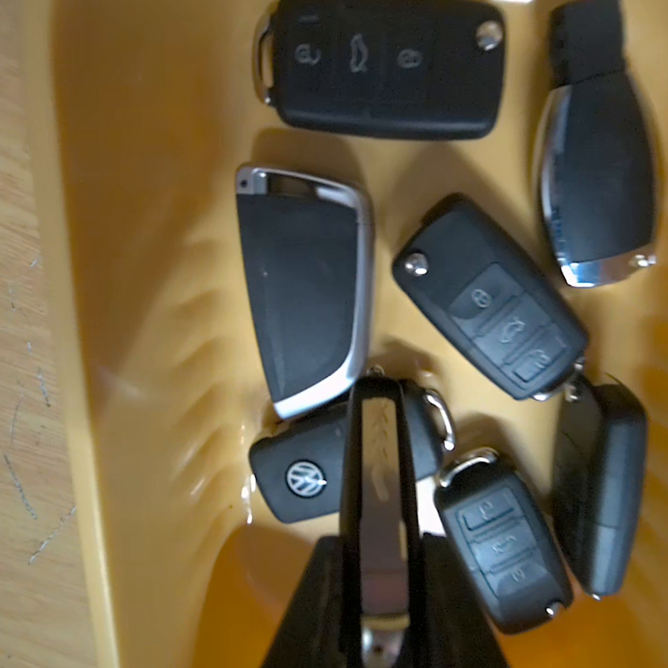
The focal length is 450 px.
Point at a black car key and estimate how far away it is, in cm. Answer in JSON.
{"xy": [387, 64], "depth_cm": 12.4}
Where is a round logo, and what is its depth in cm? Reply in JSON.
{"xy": [306, 479], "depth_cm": 15.3}
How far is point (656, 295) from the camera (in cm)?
15.0
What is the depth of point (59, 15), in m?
0.078
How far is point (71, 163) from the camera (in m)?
0.086
